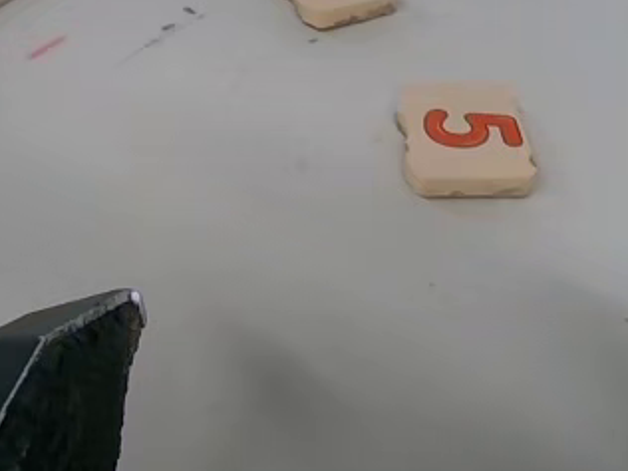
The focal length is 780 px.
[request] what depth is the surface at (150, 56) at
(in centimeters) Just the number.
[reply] 20.0
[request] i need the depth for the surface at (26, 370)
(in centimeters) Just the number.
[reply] 7.0
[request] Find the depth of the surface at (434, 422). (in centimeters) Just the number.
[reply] 12.5
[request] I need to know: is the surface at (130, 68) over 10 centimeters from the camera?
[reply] Yes.
